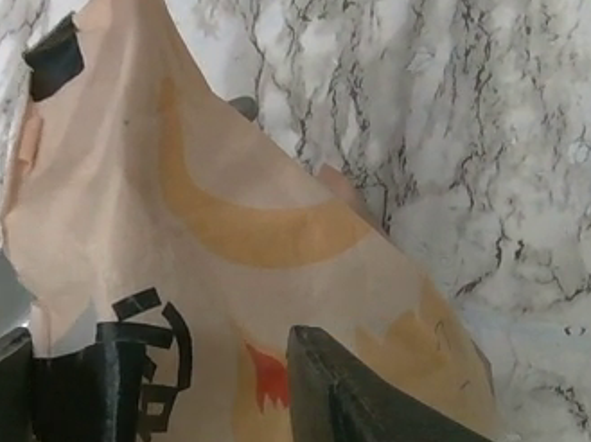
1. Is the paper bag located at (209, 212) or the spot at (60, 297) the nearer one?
spot at (60, 297)
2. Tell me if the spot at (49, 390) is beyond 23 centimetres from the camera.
Nope
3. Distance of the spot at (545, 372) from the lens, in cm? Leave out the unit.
24.4
